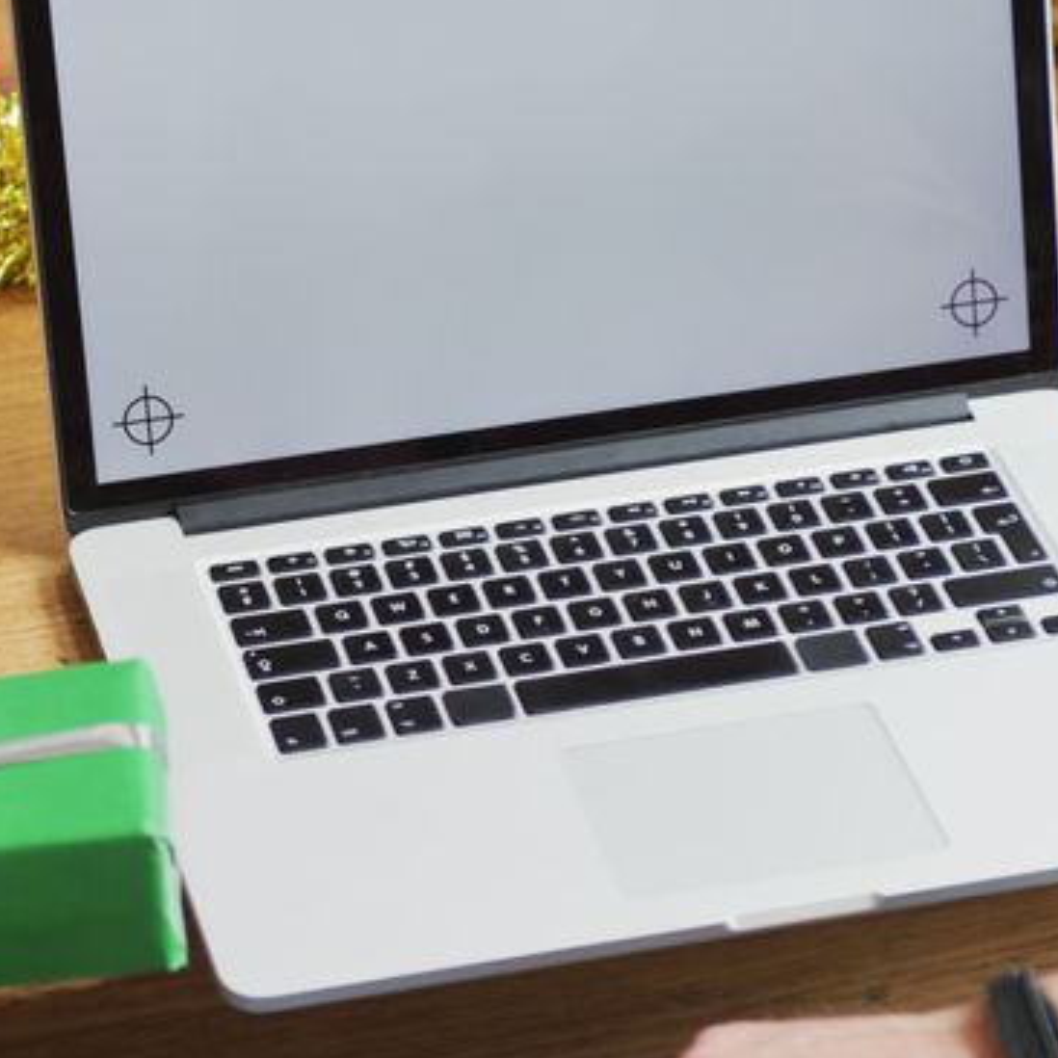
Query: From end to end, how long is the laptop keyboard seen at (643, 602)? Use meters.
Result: The actual length of the laptop keyboard seen at (643, 602) is close to 0.24 m.
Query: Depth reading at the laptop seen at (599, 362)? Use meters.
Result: Measured from the camera, the laptop seen at (599, 362) is 1.51 m away.
